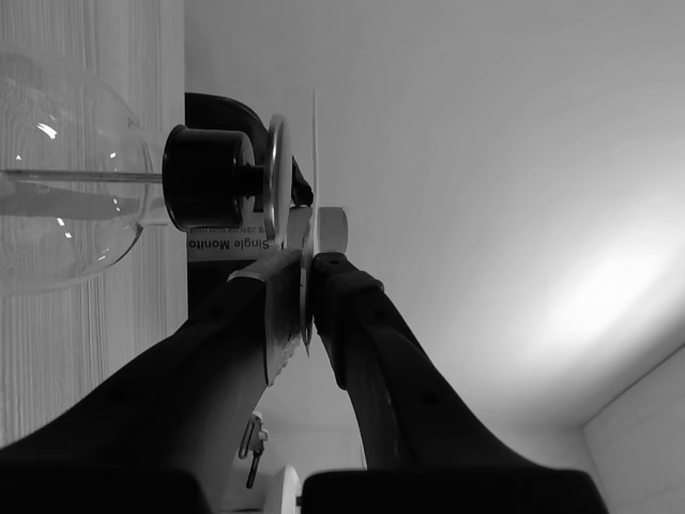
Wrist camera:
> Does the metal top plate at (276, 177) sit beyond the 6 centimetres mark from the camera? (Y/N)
Y
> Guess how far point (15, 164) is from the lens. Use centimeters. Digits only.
13.1
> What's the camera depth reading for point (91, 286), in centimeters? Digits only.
30.1
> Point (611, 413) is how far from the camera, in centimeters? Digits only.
218.0
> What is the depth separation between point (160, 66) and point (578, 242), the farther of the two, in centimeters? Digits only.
83.0
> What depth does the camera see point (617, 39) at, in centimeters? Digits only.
81.9
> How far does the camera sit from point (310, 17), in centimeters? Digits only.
78.3
